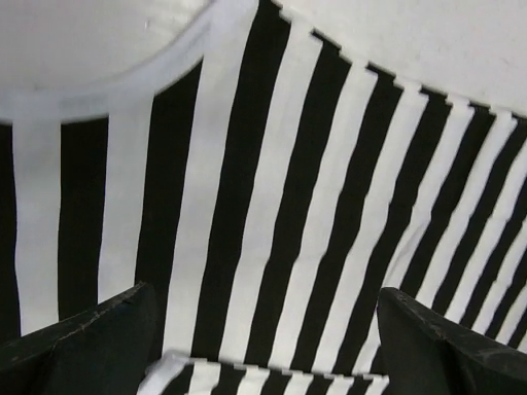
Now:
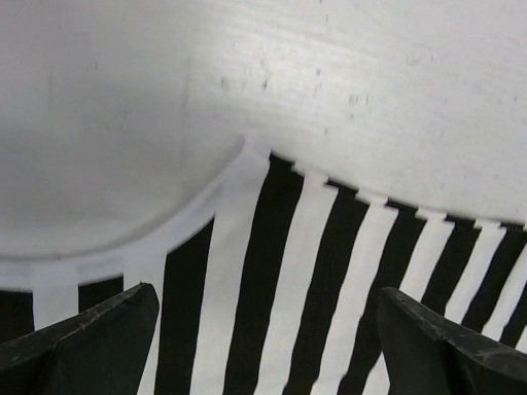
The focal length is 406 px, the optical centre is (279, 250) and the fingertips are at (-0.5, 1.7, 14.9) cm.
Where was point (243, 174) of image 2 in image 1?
[232, 13]
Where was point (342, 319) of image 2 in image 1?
[322, 191]
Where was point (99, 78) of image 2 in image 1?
out of view
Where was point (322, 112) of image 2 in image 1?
out of view
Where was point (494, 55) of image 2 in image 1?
out of view
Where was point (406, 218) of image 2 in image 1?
[384, 85]
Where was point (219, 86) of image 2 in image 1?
out of view
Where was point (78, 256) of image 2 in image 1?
[61, 89]
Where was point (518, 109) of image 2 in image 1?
out of view
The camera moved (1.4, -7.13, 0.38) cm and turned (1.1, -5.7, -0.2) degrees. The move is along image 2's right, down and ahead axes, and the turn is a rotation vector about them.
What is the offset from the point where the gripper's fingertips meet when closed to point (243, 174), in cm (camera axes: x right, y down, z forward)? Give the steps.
In image 1: (232, 13)
Lens distortion: small
With the camera's turn undone = (232, 13) rotated by (-1.1, 5.7, 0.2) degrees = (274, 25)
Parallax in y = 25 − 174 = -149 px
Pixels from centre = 25 − 250 = -225 px
Depth = (focal length × move down − pixels from centre × move ahead) ÷ parallax = (406 × (-7.13) − (-225) × 0.38) ÷ (-149) = (-2894.78 − (-85.5)) ÷ (-149) = -2809.28 ÷ (-149) = 18.9 cm
Right of the camera = (x − centre x) × depth ÷ focal length = (243 − 279) × 18.9 ÷ 406 = -1.7 cm
Down from the camera = (y − centre y) × depth ÷ focal length = (174 − 250) × 18.9 ÷ 406 = -3.5 cm
Offset = (right, down, depth) − fingertips = (-1.7, -3.5, 18.9) − (-0.5, 1.7, 14.9) = (-1.2, -5.2, 4.0) cm
Between the fingers? no
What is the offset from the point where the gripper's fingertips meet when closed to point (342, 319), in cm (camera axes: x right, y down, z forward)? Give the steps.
In image 1: (322, 191)
Lens distortion: small
With the camera's turn undone = (322, 191) rotated by (-1.1, 5.7, 0.2) degrees = (363, 198)
Parallax in y = 198 − 319 = -121 px
Pixels from centre = 198 − 250 = -52 px
Depth = (focal length × move down − pixels from centre × move ahead) ÷ parallax = (406 × (-7.13) − (-52) × 0.38) ÷ (-121) = (-2894.78 − (-19.76)) ÷ (-121) = -2875.02 ÷ (-121) = 23.8 cm
Right of the camera = (x − centre x) × depth ÷ focal length = (342 − 279) × 23.8 ÷ 406 = 3.7 cm
Down from the camera = (y − centre y) × depth ÷ focal length = (319 − 250) × 23.8 ÷ 406 = 4.0 cm
Offset = (right, down, depth) − fingertips = (3.7, 4.0, 23.8) − (-0.5, 1.7, 14.9) = (4.2, 2.3, 8.9) cm
Between the fingers? no
